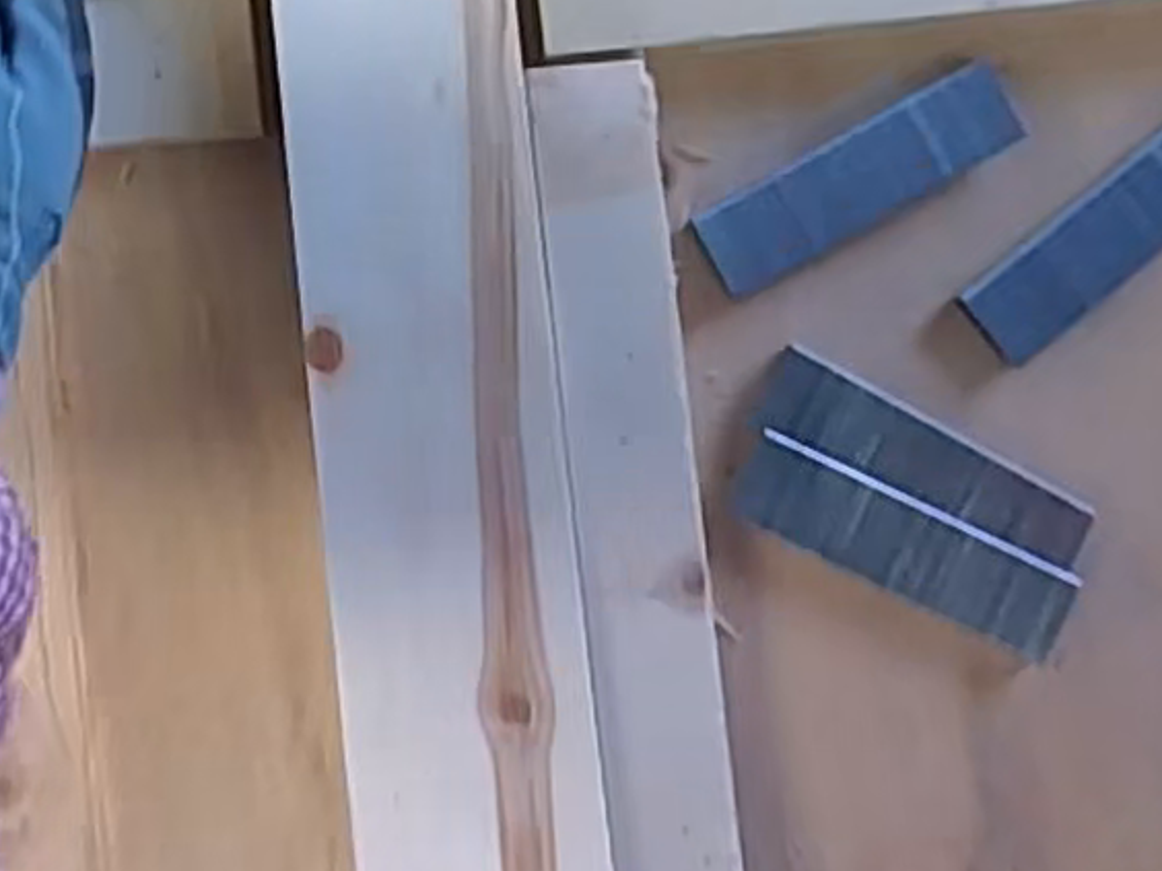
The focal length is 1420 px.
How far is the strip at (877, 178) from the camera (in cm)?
44.2
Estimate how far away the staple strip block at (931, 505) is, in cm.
43.6
